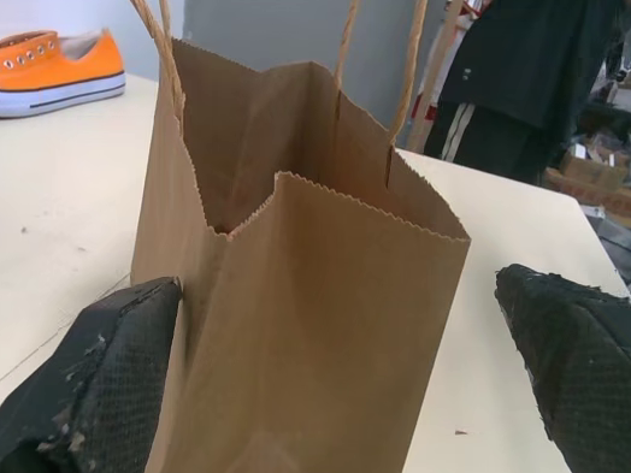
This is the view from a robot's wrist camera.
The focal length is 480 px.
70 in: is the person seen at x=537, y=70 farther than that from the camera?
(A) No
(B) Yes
A
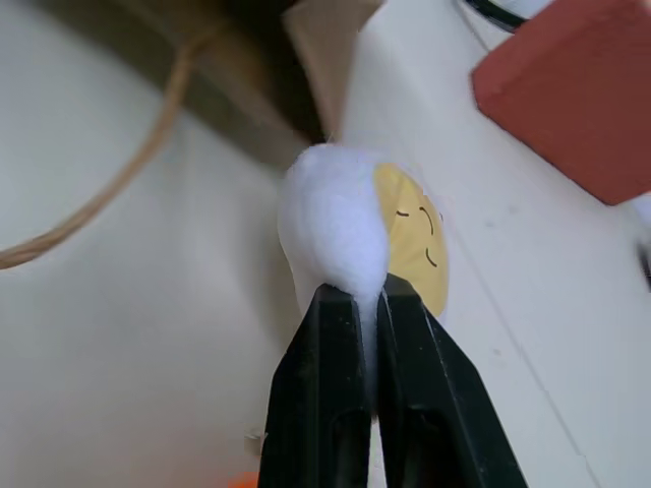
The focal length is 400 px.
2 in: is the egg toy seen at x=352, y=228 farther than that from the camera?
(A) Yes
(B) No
A
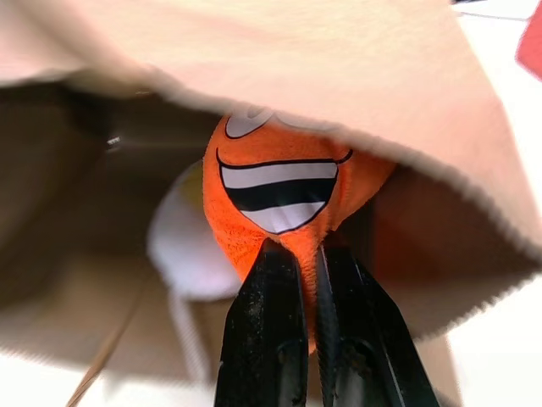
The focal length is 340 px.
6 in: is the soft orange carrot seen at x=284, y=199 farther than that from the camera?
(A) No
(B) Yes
A
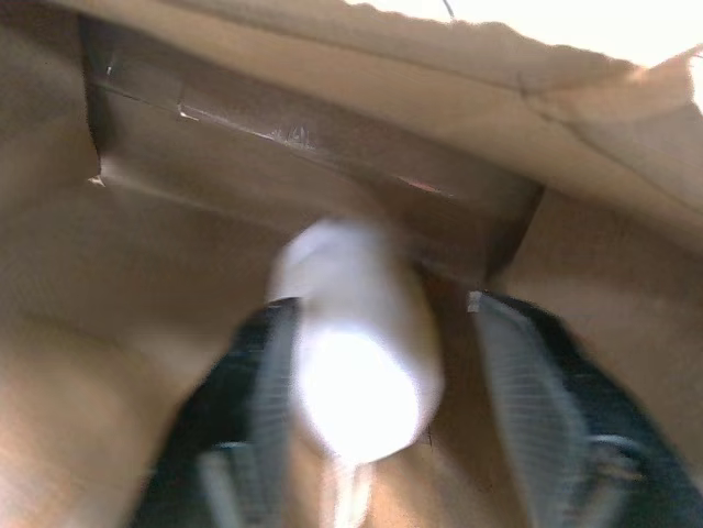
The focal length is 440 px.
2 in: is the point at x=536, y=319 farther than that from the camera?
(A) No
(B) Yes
B
